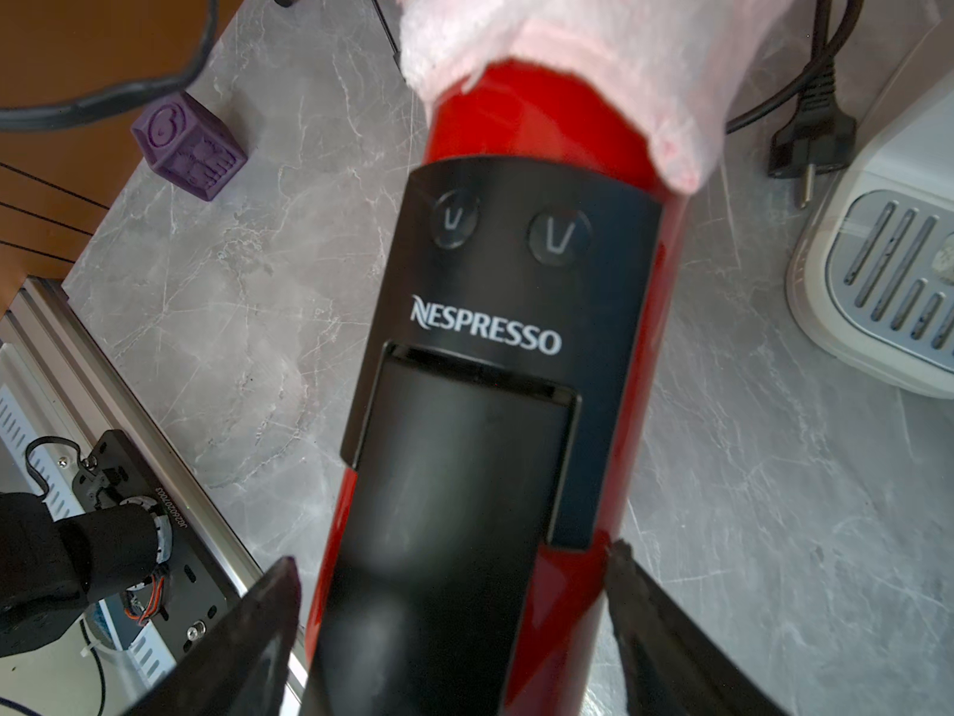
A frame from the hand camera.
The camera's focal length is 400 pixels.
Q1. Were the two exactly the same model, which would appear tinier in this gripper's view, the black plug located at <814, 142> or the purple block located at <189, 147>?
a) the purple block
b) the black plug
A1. a) the purple block

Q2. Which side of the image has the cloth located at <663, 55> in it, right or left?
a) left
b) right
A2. b) right

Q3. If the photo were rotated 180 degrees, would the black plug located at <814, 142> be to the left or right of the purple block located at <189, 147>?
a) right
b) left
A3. b) left

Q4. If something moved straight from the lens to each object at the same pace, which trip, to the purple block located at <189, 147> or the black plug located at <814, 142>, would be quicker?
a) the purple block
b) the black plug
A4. b) the black plug

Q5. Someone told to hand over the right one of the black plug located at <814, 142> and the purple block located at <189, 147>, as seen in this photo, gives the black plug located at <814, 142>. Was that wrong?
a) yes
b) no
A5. b) no

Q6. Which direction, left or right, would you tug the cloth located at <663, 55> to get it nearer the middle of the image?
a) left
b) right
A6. a) left

